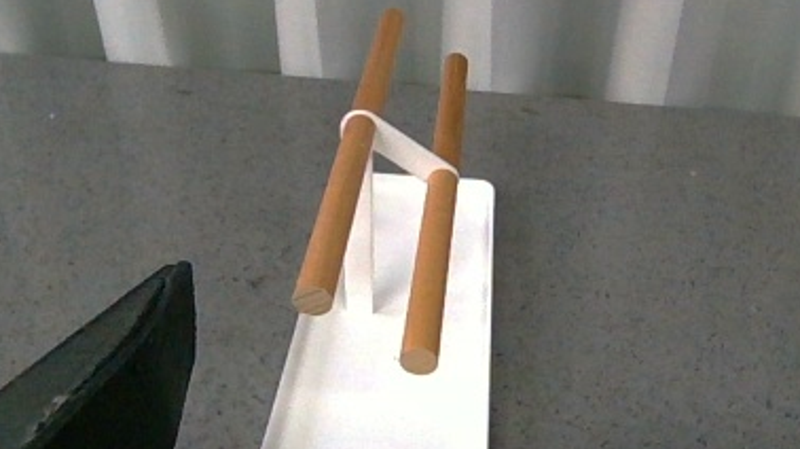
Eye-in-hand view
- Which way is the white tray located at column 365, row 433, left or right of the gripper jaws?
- left
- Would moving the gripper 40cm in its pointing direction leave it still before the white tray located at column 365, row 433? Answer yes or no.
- no
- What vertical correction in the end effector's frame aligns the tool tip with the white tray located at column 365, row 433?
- down by 27.1cm
